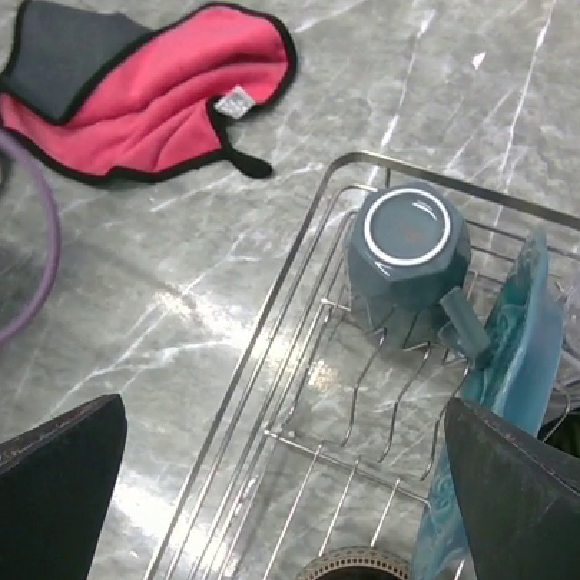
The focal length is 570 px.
Which vertical edge of the frame is not the closest one to the blue plate at (511, 364), right or left?
left

To centre the blue plate at (511, 364) in view, should the wrist camera pan right or left?
right

